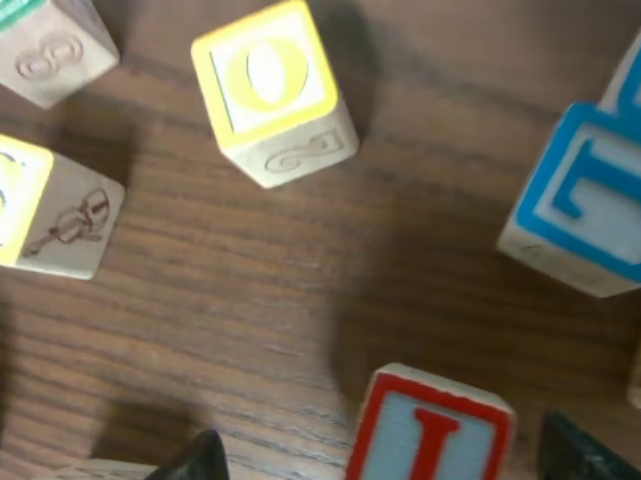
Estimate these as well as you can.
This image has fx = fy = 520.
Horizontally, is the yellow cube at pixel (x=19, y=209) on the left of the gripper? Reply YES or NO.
YES
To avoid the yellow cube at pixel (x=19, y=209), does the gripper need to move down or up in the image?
down
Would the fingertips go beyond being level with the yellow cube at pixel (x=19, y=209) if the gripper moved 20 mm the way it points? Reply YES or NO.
NO
